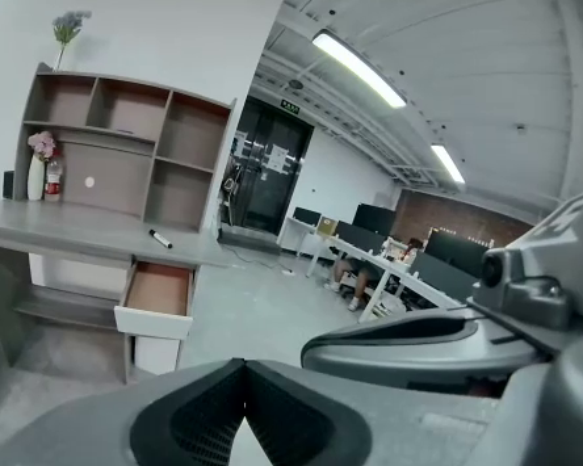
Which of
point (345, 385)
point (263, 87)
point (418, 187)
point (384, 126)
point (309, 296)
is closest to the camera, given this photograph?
point (345, 385)

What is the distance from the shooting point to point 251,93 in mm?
3267

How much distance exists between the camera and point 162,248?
0.497 meters

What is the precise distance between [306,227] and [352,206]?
197.2 cm

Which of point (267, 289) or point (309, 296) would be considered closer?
point (267, 289)

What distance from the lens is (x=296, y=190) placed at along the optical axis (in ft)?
13.667

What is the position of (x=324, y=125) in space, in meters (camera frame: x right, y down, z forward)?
(0.715, -2.132, 3.870)

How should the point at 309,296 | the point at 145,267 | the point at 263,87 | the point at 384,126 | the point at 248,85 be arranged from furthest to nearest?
the point at 384,126, the point at 263,87, the point at 309,296, the point at 248,85, the point at 145,267

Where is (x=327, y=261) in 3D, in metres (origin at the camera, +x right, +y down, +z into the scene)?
(0.837, 0.648, 4.585)

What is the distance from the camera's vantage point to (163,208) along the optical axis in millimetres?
801

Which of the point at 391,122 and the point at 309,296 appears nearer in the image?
the point at 309,296

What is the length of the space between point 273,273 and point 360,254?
1.167 metres

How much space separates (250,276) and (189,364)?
1.519 meters

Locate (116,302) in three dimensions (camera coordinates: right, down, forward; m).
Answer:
(-0.811, 0.308, 0.656)

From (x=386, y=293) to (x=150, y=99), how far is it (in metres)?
2.704

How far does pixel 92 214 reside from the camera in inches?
20.88

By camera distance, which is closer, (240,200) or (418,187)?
(240,200)

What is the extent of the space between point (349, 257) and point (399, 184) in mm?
3829

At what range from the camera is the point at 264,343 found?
1264mm

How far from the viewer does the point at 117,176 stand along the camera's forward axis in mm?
666

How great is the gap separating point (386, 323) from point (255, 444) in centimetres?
97.0

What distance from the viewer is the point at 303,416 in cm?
5.4

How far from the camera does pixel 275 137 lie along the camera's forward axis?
377.6cm
